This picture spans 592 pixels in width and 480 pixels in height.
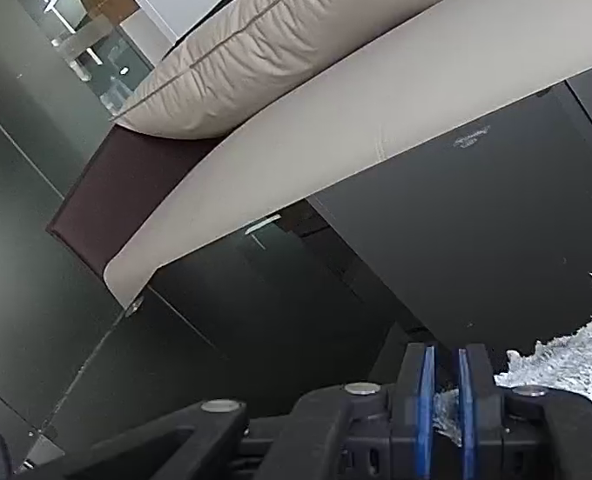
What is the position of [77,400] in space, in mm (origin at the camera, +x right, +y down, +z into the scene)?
(-301, 212, 823)

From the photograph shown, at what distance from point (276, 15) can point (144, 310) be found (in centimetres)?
72.1

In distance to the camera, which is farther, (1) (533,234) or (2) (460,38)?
(2) (460,38)

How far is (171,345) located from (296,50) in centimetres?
83.2

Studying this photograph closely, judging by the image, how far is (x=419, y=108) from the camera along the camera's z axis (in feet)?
2.569

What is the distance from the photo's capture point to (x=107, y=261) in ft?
5.419

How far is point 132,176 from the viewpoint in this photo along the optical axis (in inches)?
67.63

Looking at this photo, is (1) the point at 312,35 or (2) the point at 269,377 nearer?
(2) the point at 269,377

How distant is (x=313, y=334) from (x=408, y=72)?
57.4 centimetres

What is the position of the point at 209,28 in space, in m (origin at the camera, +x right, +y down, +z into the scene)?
(-0.224, -0.502, 1.504)

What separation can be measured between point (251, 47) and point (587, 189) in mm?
1159

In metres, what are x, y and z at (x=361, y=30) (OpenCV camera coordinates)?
(0.122, -0.421, 1.252)

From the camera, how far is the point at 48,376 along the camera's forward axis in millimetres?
2772

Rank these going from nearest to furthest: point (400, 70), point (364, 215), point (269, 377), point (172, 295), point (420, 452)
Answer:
point (420, 452)
point (269, 377)
point (364, 215)
point (172, 295)
point (400, 70)

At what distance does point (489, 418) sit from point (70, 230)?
5.439 ft

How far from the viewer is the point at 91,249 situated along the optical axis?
64.89 inches

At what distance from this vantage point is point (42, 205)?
2.909m

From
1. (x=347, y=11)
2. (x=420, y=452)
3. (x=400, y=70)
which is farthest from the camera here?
(x=347, y=11)

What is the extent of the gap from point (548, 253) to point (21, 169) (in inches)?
115.96

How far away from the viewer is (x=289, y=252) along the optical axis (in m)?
0.640

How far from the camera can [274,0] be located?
4.263 ft

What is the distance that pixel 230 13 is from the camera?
56.40 inches
